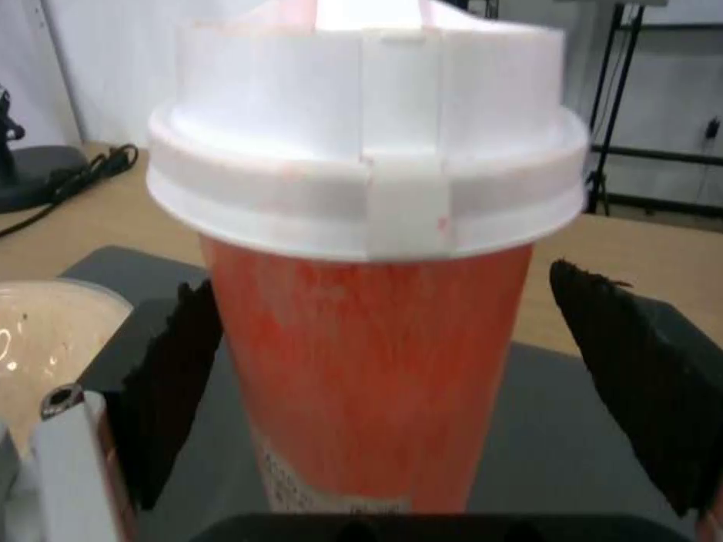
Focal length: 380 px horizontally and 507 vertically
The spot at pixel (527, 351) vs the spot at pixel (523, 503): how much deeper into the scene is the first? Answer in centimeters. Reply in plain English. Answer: Depth difference is 7.5 cm.
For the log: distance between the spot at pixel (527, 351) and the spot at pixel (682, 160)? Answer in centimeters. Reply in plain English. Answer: 279.6 cm
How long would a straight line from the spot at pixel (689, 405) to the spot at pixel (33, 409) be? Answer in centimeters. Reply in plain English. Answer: Somewhere around 28.5 cm.
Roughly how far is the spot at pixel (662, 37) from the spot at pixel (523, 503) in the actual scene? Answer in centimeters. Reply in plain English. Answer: Just about 275.0 cm.
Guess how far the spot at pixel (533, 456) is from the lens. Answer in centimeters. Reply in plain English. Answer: Approximately 21.8 cm.
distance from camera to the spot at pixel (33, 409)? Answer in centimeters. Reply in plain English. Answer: The spot at pixel (33, 409) sits about 20.8 cm away.
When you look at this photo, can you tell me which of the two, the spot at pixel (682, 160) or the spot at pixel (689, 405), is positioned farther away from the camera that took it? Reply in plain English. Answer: The spot at pixel (682, 160) is further.
